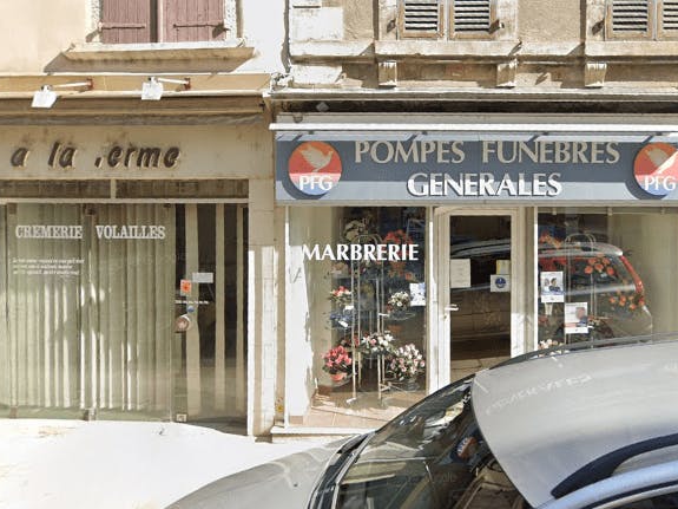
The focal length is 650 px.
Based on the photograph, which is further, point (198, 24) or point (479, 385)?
point (198, 24)

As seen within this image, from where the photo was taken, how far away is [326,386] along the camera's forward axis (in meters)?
6.88

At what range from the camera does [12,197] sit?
715cm

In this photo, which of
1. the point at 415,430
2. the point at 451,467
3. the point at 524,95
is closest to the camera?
the point at 451,467

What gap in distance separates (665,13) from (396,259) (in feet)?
11.7

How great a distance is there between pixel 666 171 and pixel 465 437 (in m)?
4.75

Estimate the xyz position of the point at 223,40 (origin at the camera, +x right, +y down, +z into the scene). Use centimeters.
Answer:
(-112, -209, 646)

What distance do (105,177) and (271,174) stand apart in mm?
1689

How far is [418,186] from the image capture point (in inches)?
245

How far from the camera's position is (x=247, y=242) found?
6875 mm

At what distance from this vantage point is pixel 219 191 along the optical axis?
685 centimetres

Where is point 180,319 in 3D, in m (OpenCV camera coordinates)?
(-1.64, 0.68, 6.94)

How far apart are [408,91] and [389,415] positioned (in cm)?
325

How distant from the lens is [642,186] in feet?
19.5

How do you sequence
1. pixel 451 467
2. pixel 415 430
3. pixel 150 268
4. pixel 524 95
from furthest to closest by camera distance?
pixel 150 268
pixel 524 95
pixel 415 430
pixel 451 467

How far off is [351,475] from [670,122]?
5030mm

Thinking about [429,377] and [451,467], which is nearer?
[451,467]

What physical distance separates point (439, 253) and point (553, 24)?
8.33ft

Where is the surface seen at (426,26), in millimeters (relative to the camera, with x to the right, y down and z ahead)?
(864, -2244, 6315)

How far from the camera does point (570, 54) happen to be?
6.13 meters

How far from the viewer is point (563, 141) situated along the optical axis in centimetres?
599

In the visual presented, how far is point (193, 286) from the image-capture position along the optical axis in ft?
22.9
